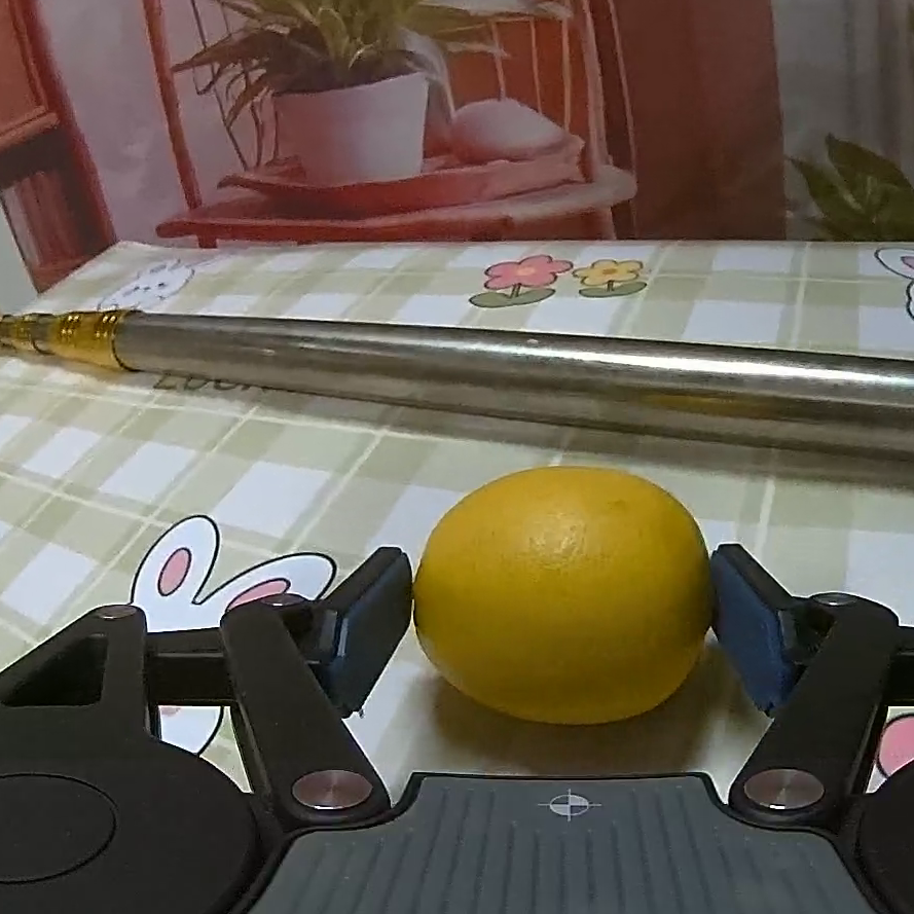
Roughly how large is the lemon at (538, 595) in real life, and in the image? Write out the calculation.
Physical size ~ 5.4 cm
Edges: (413, 595), (710, 595)
Size in pixels = 710 - 413 = 297 px
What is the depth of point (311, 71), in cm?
56.3
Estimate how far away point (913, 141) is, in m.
0.483
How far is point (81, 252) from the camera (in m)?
0.726
